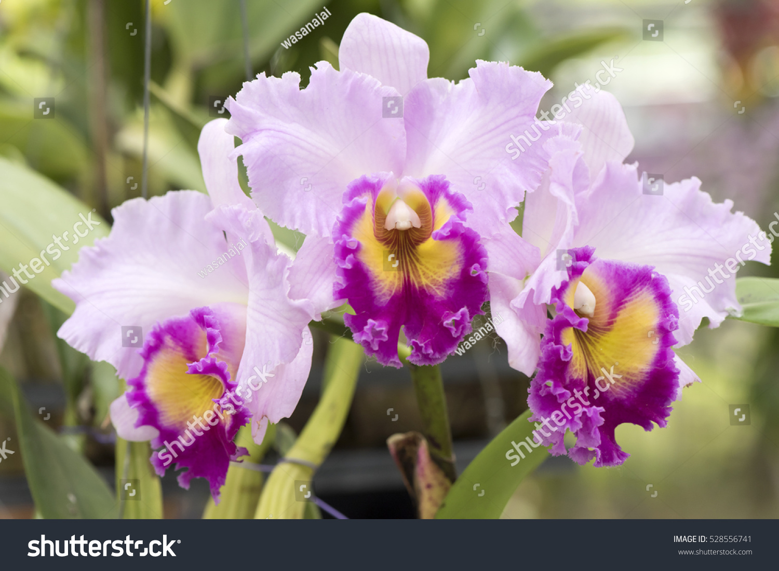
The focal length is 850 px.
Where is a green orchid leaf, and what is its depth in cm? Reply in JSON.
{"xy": [492, 475], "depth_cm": 36.9}
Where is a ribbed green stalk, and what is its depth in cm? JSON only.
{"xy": [314, 435], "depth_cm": 44.9}
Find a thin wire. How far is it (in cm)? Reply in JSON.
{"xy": [270, 470], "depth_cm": 44.2}
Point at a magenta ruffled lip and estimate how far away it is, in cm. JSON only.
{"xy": [586, 393], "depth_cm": 31.2}
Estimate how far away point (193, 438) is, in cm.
32.9
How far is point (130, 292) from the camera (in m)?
0.34
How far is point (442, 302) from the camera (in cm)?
30.2
